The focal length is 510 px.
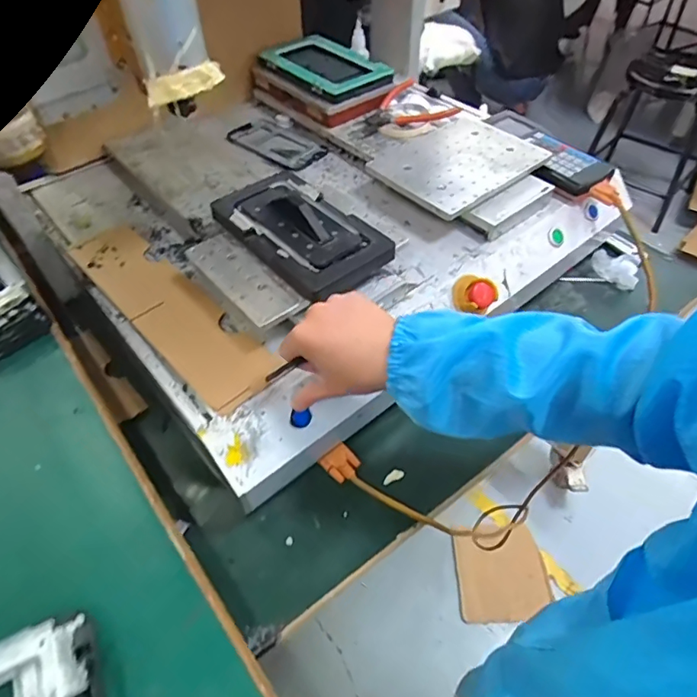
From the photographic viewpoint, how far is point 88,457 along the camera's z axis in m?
0.416

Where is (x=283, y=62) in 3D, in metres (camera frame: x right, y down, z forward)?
(-0.105, -0.461, 0.817)

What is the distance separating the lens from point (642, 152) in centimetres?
200.2

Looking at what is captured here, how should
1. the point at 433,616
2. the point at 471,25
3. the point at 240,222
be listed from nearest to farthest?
the point at 240,222
the point at 433,616
the point at 471,25

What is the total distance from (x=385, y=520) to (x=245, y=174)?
47.9cm

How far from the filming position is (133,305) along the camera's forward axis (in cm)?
55.7

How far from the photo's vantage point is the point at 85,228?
25.98 inches

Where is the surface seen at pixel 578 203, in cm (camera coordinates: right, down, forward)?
(30.7, -19.4, 67.7)

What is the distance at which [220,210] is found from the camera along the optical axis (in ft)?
1.877

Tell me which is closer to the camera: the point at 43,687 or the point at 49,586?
the point at 43,687

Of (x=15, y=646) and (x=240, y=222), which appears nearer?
(x=15, y=646)

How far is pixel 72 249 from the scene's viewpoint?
0.626 m

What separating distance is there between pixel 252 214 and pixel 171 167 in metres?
0.228

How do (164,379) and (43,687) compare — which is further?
(164,379)

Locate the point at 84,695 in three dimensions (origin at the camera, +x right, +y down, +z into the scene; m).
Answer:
(-0.154, 0.203, 0.297)

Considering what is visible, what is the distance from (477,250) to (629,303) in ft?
0.915

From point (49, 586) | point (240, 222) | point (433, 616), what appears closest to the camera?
point (49, 586)

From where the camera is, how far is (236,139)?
79.1 cm

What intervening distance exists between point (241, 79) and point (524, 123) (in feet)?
2.040

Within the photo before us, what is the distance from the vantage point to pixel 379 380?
1.321ft

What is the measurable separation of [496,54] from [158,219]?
2.164 meters

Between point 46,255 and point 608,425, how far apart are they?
0.687m

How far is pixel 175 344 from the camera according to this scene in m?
0.519
